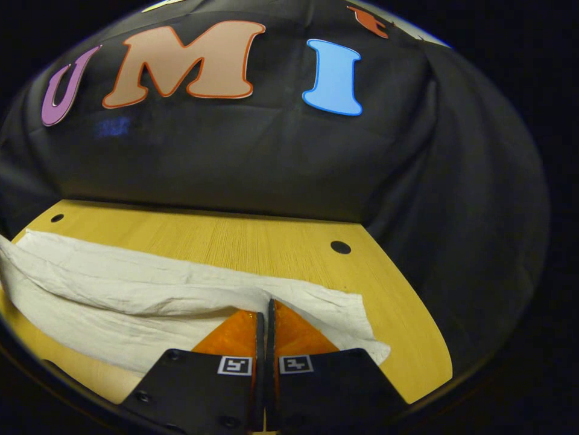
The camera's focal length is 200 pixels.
Prompt: closer to camera: the spot at 336,266 or the spot at 278,83?
[A] the spot at 336,266 [B] the spot at 278,83
Response: B

Prompt: What is the distance between the spot at 170,86 and the spot at 205,109, measured point to point?
[A] 4.8 cm [B] 10.2 cm
Response: B

Prompt: If I'm looking through this camera, how far away is the spot at 226,203?
[A] 45.2 cm [B] 24.4 cm
Response: A

Prompt: Check: the spot at 408,296 nearer than 20 cm to camera?
[A] No [B] Yes
Response: A

Prompt: Depth estimate for the spot at 205,109, please.
[A] 55.0 cm [B] 8.5 cm [C] 15.8 cm [D] 29.5 cm
Response: D

Prompt: Which one is more in the foreground, the spot at 170,86 or the spot at 325,81?
[A] the spot at 325,81 [B] the spot at 170,86
Response: B

Prompt: Measure the straight-line distance from the spot at 408,296 to the spot at 336,266.
[A] 19.8 cm [B] 75.8 cm [C] 38.7 cm
Response: A

